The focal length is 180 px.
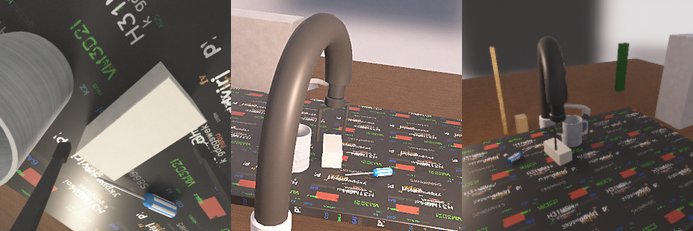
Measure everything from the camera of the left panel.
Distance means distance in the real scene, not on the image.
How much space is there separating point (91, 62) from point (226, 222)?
354 millimetres

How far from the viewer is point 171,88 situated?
0.454 feet

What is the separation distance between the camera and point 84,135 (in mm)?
202

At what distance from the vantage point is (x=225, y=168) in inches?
9.52

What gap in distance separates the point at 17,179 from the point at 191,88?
290 millimetres

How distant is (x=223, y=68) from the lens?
174 millimetres

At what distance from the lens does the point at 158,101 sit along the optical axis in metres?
0.145

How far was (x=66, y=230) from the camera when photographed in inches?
78.42

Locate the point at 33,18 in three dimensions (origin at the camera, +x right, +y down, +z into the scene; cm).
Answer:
(-7.6, -9.0, 16.9)

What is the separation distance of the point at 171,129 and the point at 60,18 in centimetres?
14.5

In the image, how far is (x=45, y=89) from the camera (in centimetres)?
13.6

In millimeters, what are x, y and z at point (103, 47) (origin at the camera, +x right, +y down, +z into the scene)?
(-12, -68, 176)

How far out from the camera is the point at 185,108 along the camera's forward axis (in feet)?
0.478

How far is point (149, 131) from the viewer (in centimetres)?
16.1

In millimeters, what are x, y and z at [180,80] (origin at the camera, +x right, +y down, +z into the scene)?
(69, -38, 185)

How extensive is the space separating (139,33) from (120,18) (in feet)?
0.072
